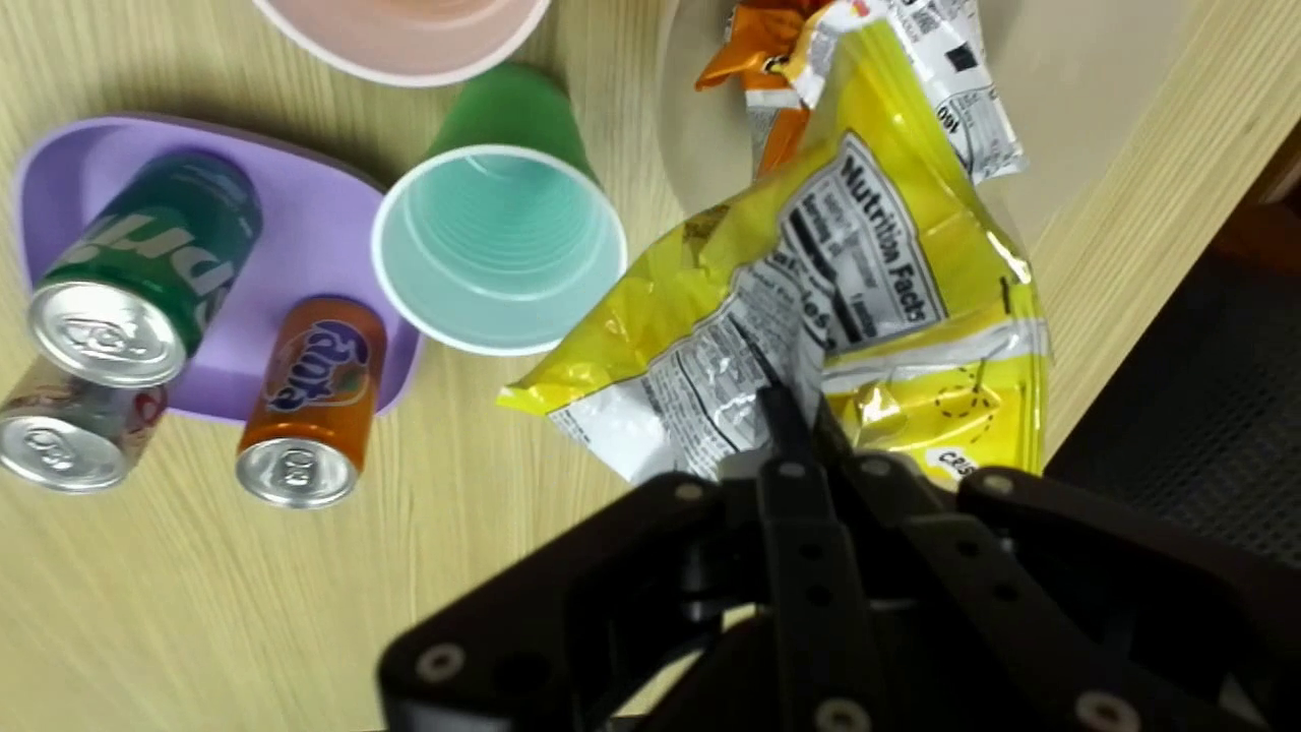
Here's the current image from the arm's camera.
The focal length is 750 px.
how long is the thing, the orange Fanta can about 11.9 centimetres
I need to know which of the orange Fanta can and the bag is farther from the camera. the orange Fanta can
Give me the depth of the bowl. about 33.3 centimetres
